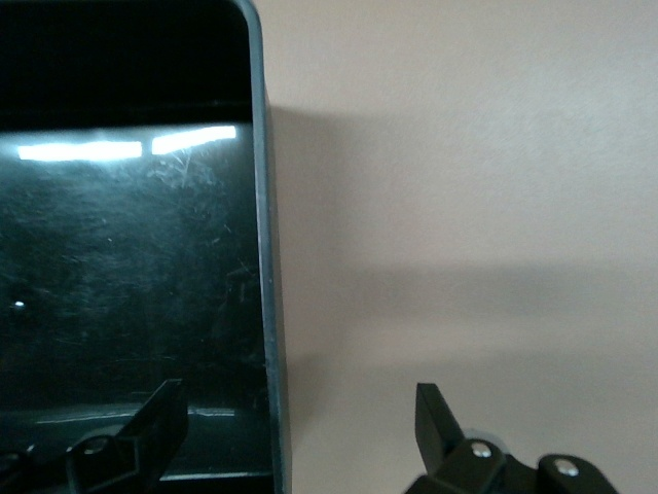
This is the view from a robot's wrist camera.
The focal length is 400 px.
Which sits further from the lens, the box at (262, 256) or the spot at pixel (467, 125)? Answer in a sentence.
The spot at pixel (467, 125) is farther.
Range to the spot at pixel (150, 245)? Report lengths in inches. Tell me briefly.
Estimated at 9.0in.
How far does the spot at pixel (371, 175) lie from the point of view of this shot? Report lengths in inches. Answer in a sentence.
The camera is 9.0in from the spot at pixel (371, 175).
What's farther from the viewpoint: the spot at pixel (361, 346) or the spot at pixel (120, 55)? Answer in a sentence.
The spot at pixel (361, 346), it's more distant.
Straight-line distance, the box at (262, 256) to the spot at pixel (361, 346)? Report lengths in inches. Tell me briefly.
About 5.2in.
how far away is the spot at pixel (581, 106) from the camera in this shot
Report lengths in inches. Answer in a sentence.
I'd estimate 9.0in.
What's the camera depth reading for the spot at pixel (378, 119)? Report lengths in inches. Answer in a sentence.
The camera is 8.9in from the spot at pixel (378, 119).
